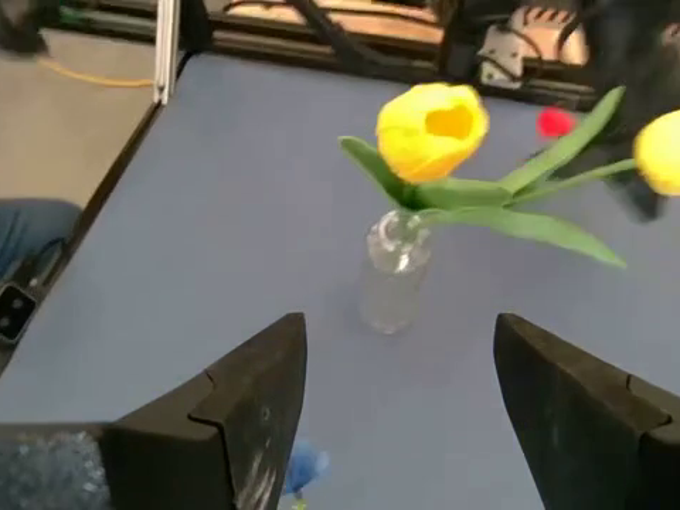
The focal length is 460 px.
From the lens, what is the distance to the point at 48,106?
1.90 meters

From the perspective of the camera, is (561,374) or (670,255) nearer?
(561,374)

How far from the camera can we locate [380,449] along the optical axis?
0.38m

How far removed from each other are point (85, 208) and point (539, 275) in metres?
0.50

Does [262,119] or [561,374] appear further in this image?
[262,119]

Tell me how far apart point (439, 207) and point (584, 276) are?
0.32m

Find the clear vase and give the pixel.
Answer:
(395,269)

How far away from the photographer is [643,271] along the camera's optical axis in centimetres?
47.2

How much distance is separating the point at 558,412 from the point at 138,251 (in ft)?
1.60

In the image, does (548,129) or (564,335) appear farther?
(548,129)

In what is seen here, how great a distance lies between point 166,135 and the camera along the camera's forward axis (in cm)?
58.7

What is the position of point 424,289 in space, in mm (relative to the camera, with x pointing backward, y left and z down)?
(-465, -87, 35)

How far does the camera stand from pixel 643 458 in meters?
0.06

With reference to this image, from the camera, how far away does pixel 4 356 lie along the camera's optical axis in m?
0.43

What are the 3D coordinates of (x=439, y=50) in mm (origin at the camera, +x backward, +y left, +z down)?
(-610, -135, -275)

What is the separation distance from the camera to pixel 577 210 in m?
0.52

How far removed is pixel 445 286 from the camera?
0.47 metres

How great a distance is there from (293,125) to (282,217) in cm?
14.9
